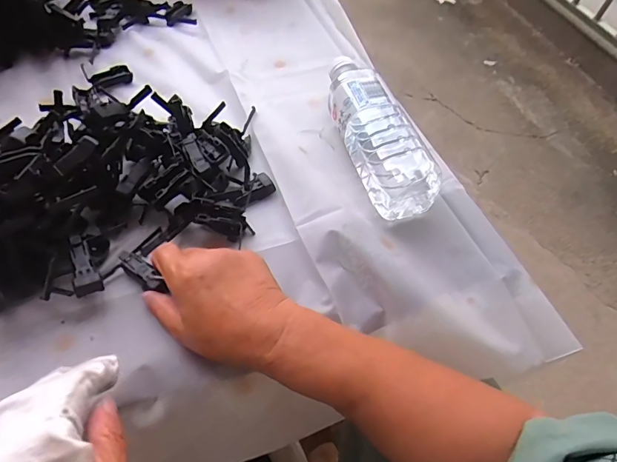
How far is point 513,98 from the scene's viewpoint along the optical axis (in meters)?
1.48

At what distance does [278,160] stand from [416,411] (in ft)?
0.86

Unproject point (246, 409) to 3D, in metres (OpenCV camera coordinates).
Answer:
(-0.055, 0.157, 0.374)

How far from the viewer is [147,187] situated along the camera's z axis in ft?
1.25

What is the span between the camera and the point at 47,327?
0.33 metres

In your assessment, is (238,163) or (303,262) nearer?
(303,262)

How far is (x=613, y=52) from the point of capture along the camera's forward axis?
1.51m

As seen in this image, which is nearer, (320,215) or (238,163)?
(320,215)

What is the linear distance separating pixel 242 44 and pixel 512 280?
0.44 metres

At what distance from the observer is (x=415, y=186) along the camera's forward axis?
39.7cm

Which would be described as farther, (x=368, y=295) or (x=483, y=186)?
(x=483, y=186)

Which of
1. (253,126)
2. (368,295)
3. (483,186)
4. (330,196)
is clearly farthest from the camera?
(483,186)

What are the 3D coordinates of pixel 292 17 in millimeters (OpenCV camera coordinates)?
(-23, -305, 604)

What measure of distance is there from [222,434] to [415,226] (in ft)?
0.84

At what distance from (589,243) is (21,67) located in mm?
1275

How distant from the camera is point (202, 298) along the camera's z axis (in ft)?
0.95

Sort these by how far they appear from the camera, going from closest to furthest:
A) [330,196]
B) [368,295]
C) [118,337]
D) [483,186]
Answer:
[118,337], [368,295], [330,196], [483,186]

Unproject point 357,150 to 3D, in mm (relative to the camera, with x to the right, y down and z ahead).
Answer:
(48, -80, 423)

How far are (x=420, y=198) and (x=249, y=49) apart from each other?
0.32m

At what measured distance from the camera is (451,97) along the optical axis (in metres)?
1.41

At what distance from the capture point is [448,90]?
1422 millimetres

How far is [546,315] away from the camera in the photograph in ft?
1.20

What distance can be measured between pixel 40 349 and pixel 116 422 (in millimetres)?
117
